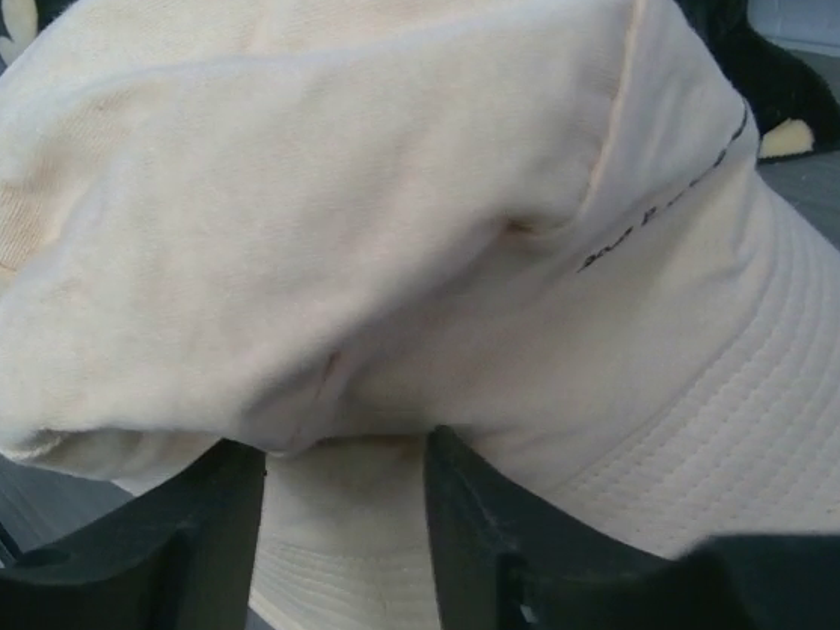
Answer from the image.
[request] For alignment with the cream hat, what lateral step should the arm take?
[reply] Right by 0.2 in.
